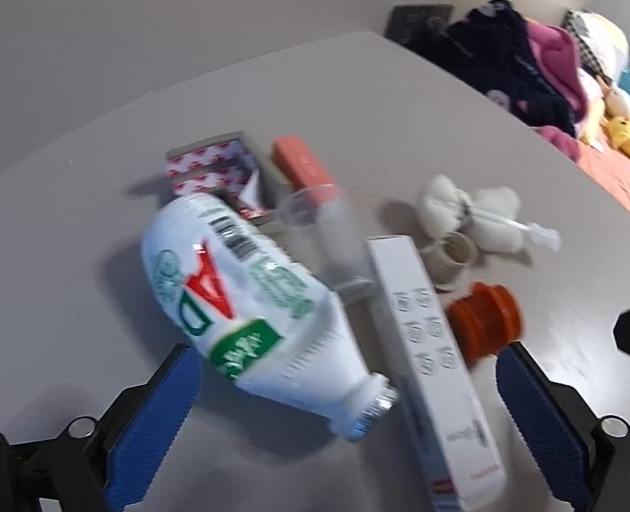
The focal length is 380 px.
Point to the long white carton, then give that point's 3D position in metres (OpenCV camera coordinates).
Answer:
[428, 365], at (0.051, 0.050, 0.163)

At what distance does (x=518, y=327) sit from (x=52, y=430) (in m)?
0.243

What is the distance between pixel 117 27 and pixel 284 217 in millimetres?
207

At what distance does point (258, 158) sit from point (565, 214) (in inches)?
10.67

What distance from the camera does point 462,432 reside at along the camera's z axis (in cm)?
14.6

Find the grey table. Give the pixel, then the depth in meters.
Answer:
(563, 168), 0.332 meters

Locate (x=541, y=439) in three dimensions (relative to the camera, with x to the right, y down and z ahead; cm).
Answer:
(5.4, 4.5, 7.2)

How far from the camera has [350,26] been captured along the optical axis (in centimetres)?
41.8

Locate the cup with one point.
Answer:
(330, 237)

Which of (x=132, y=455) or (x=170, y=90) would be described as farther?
(x=170, y=90)

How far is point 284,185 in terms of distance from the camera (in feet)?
0.700

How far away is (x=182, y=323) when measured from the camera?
0.521 ft

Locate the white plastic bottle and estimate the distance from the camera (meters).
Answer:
(250, 309), 0.164 meters

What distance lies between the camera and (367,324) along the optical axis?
201mm

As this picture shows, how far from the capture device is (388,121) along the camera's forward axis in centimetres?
31.6

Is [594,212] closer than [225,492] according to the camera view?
No

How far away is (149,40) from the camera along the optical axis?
0.256 metres

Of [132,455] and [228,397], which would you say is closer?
[132,455]

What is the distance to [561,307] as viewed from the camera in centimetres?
22.7

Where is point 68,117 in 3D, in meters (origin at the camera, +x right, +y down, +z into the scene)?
(-0.205, -0.111, 0.247)

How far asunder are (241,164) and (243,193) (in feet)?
0.103
